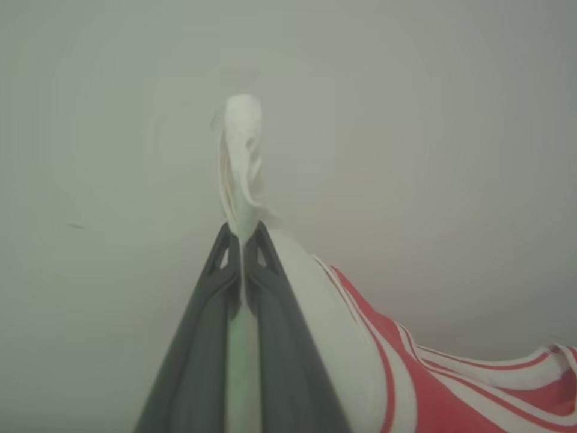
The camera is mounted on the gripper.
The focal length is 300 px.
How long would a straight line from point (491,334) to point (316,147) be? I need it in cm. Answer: 26.7 centimetres
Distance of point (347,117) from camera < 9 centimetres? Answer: No
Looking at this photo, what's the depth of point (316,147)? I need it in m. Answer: 0.221 metres
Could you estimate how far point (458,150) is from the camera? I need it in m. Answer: 0.236 metres
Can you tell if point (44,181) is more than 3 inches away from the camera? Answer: Yes
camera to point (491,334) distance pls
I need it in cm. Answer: 31.4 centimetres
